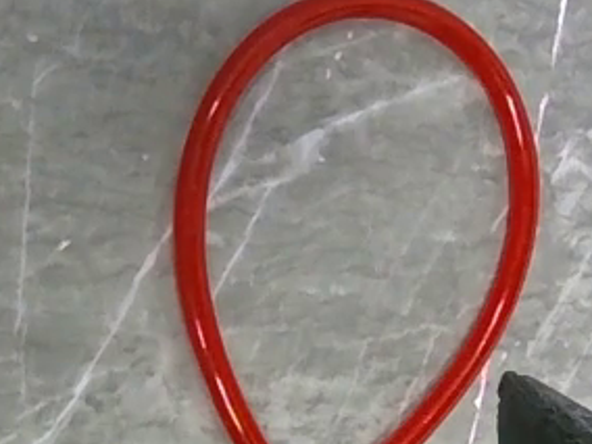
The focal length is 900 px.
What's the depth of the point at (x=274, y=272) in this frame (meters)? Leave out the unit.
0.372
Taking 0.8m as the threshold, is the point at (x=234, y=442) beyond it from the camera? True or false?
false
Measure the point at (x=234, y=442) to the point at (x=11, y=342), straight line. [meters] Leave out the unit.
0.096
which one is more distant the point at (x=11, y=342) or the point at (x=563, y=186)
point at (x=563, y=186)
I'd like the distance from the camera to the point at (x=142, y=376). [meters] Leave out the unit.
0.349
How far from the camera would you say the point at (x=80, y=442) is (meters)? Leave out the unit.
0.339
